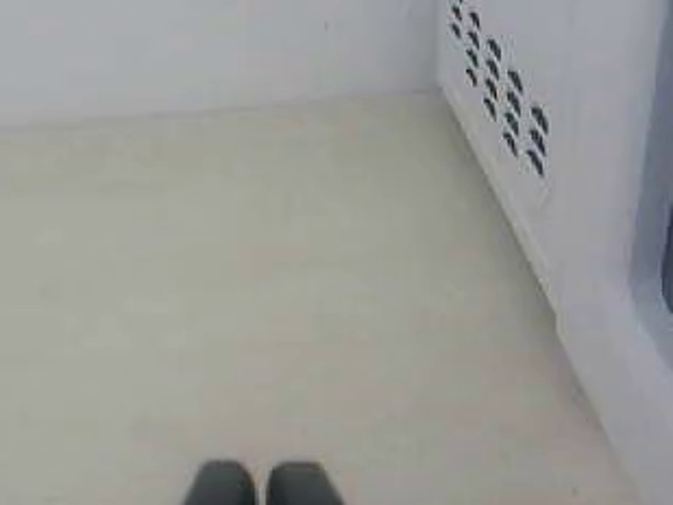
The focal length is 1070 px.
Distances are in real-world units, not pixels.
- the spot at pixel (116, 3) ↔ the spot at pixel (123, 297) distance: 20.8 centimeters.
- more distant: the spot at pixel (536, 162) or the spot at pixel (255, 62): The spot at pixel (255, 62).
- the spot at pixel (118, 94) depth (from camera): 65.0 centimeters.
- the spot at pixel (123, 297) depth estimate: 49.6 centimeters.
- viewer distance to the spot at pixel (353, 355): 45.1 centimeters.
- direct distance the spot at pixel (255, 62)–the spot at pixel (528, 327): 27.2 centimeters.
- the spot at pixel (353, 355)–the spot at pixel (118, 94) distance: 28.0 centimeters.
